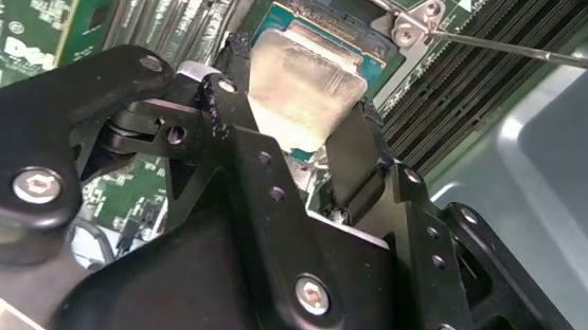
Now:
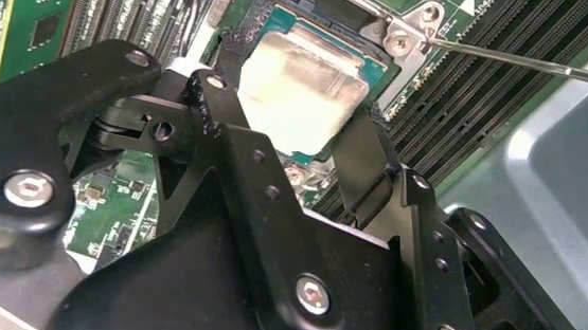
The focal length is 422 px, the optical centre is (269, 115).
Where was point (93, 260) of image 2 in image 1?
[117, 234]
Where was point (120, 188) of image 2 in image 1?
[147, 165]
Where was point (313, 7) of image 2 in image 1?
[330, 2]
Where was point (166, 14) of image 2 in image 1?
[202, 5]
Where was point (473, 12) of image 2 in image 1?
[470, 8]
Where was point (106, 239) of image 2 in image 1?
[131, 214]
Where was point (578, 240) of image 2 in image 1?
[559, 208]
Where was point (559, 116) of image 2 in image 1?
[545, 103]
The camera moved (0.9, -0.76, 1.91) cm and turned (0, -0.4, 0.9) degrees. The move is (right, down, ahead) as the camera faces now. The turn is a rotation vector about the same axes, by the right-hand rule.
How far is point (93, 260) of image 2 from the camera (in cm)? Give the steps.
In image 1: (117, 234)
Lens distortion: small
Corrected for the turn = (117, 234) rotated by (0, 0.4, -0.9) degrees = (122, 236)
Parallax in x = 122 - 93 = 29 px
Pixels from centre = 122 - 269 = -147 px
Depth = (focal length * move right - pixels from centre * move ahead) / parallax = (422 * 0.9 - (-147) * 1.91) / 29 = (379.8 - (-280.77)) / 29 = 660.57 / 29 = 22.8 cm
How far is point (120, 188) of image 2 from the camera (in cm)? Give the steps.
In image 1: (147, 165)
Lens distortion: small
Corrected for the turn = (147, 165) rotated by (0, 0.4, -0.9) degrees = (151, 167)
Parallax in x = 151 - 120 = 31 px
Pixels from centre = 151 - 269 = -118 px
Depth = (focal length * move right - pixels from centre * move ahead) / parallax = (422 * 0.9 - (-118) * 1.91) / 31 = (379.8 - (-225.38)) / 31 = 605.18 / 31 = 19.5 cm
